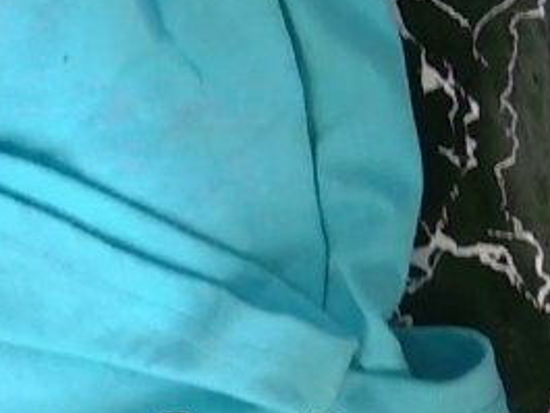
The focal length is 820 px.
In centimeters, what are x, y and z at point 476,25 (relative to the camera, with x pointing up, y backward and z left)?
(4.4, -21.2, -5.0)

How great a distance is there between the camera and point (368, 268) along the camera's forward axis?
0.716ft

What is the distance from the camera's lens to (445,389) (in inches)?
8.50

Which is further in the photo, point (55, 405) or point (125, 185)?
point (55, 405)

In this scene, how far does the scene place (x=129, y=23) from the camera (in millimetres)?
207

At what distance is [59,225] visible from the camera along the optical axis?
22.2cm

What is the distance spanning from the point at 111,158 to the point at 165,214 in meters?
0.020

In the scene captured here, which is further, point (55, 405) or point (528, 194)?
point (55, 405)

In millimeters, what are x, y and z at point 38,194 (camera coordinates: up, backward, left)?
(3, -221, 64)

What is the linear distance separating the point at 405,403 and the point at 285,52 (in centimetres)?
9.7

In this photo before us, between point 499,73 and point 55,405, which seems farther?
point 55,405

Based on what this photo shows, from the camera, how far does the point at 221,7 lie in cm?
20.6

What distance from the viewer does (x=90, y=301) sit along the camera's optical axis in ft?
0.748

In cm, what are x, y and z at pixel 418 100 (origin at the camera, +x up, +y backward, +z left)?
(2.7, -21.9, -3.7)

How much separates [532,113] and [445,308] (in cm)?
5.8

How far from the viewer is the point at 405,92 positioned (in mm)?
212

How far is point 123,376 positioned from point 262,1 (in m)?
0.114

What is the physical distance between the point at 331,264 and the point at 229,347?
36 mm

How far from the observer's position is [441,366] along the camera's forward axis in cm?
22.5

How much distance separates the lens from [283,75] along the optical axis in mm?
209

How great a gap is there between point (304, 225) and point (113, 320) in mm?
61
